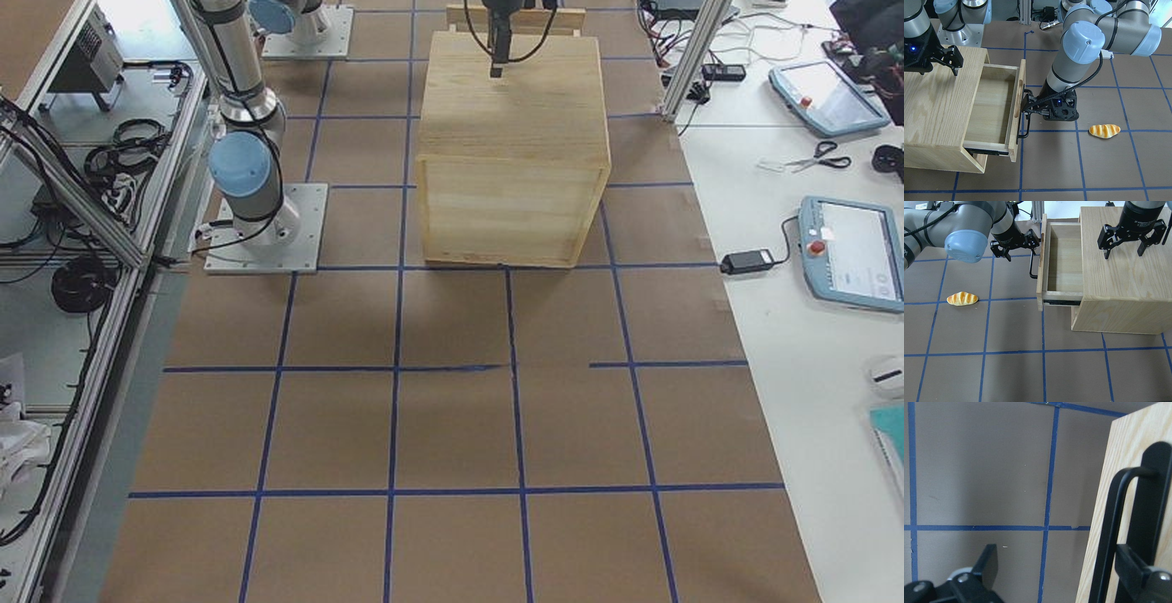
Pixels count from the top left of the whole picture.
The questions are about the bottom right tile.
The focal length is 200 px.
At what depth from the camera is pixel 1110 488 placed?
0.472ft

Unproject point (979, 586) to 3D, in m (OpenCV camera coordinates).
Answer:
(-0.030, 0.040, 0.093)

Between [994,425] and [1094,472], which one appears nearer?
[994,425]

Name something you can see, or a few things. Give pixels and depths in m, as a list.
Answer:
- handle (1113,540): 0.138 m

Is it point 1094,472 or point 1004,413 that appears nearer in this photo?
point 1004,413

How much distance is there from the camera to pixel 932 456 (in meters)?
0.330

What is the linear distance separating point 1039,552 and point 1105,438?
0.266 meters

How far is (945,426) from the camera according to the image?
0.327 meters

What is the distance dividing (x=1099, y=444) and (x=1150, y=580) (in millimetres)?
337

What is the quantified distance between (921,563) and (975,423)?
0.885ft

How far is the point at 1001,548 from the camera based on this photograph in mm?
383

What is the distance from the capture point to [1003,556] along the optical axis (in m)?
0.387

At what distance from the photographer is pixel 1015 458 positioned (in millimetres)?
360

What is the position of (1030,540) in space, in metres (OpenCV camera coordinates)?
(-0.022, 0.077, 0.393)

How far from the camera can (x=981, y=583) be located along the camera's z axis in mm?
103

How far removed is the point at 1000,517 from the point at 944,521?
0.098 metres

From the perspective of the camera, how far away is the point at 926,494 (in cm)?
33.8

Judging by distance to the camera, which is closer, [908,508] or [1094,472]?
[908,508]
